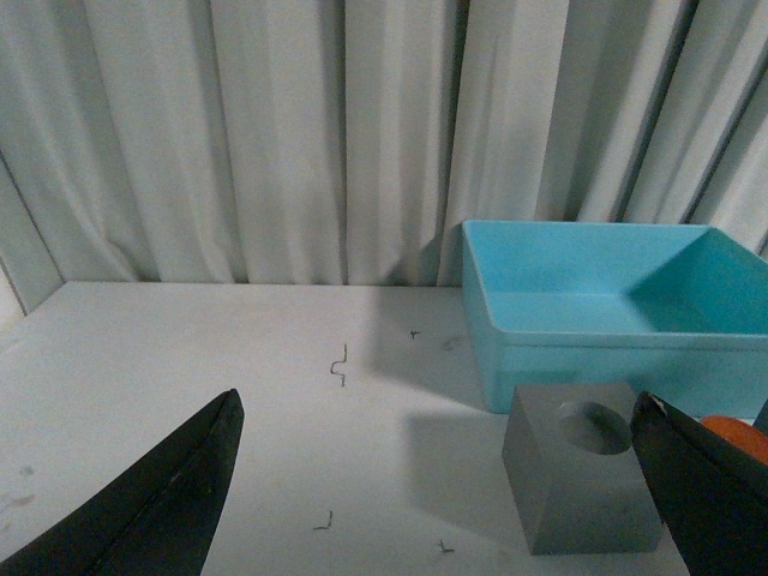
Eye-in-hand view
Operator: Left or right of the claw is the box at (600, 348)? Tell me briefly.
Robot: Looks like right.
Operator: how far in front of the tool tip is the box at (600, 348), along the approach
(Unit: centimetres) Tell me briefly.
Robot: 24.4 centimeters in the pointing direction.
Operator: What forward distance along the approach axis separates the fingertips from the round-recess cube at (576, 481) (centimetres)? Tell me briefly.
Robot: Something like 12.0 centimeters.
Operator: With depth held fixed, what translation aligns the gripper with the round-recess cube at (576, 481) (centimetres)? Use a full sentence.
Robot: Move 11.1 centimeters right and 17.8 centimeters down to align with the round-recess cube at (576, 481).
